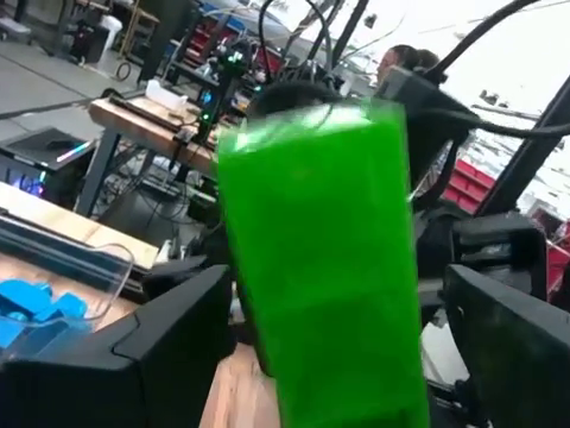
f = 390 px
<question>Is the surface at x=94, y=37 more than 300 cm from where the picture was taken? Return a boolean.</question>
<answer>True</answer>
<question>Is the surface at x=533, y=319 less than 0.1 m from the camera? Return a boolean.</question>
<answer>True</answer>
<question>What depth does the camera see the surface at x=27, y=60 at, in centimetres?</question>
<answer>448.7 cm.</answer>
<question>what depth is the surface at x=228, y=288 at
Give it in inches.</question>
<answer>3.9 in.</answer>
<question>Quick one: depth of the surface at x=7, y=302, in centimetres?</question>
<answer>47.2 cm.</answer>
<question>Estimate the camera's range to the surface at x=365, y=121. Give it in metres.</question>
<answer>0.068 m.</answer>
